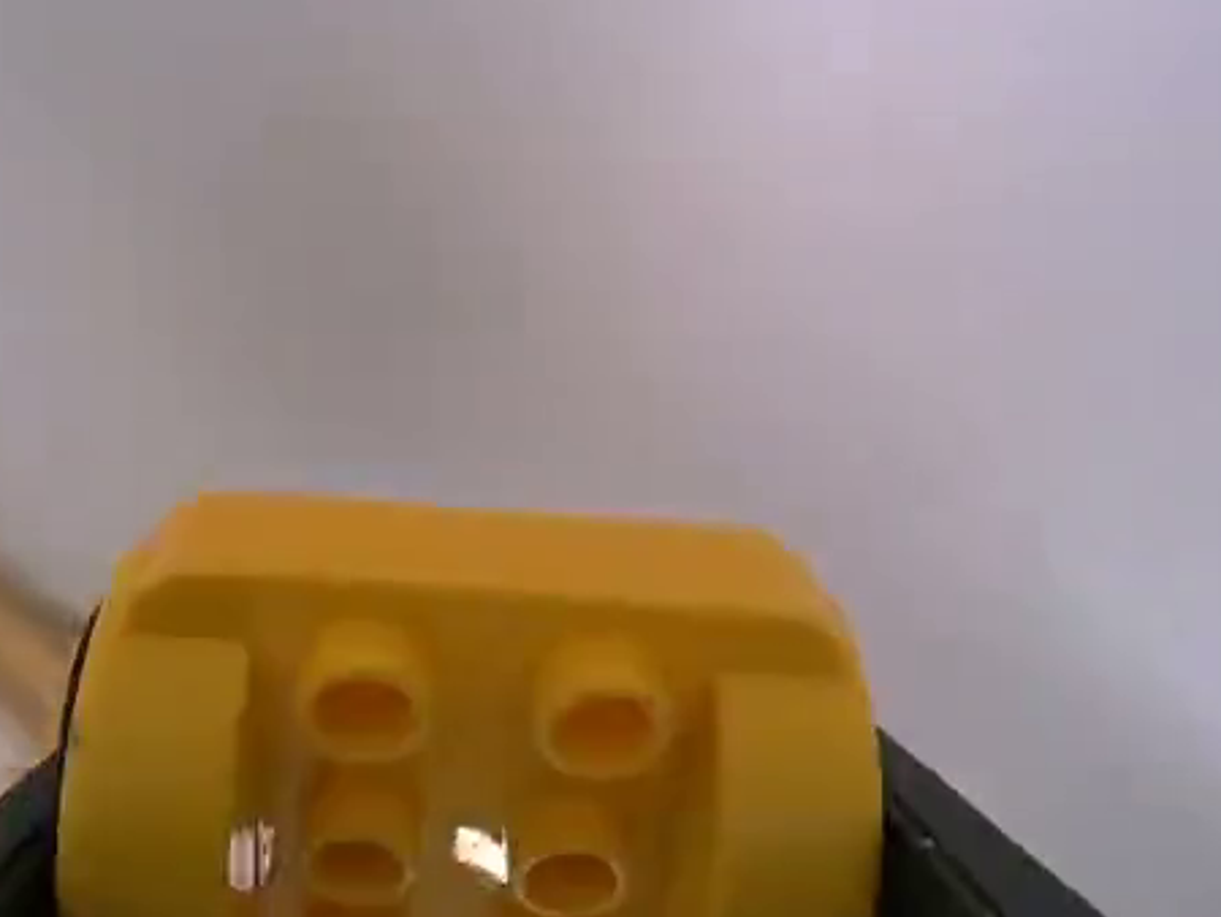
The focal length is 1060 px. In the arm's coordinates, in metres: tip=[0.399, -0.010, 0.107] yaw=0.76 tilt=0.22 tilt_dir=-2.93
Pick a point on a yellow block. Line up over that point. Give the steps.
Yellow block: at (465, 815)
Going straight down, the gripper lands at: (465, 771)
Error right in the picture ≈ 0.004 m
Error up in the picture ≈ 0.011 m, ignoring height (the point only appears below the landing spot because of the viewpoint)
Picture right, in the arm's axes = (cos(yaw), sin(yaw)) = (cos(0.76), sin(0.76)) = (0.725, 0.689)
Picture up, in the arm's axes = (-sin(yaw), cos(yaw)) = (-0.689, 0.725)
Move = error right × picture right + error up × picture up = 0.004 × (0.725, 0.689) + 0.011 × (-0.689, 0.725) = (-0.005, 0.011) m
Target = tip + move = (0.399, -0.010) + (-0.005, 0.011) = (0.394, 0.001) m
Distance to move = √((-0.005)² + 0.011²) = 0.012 m
Already lined up (within 0.02 m)? 0.012 < 0.02, so yes
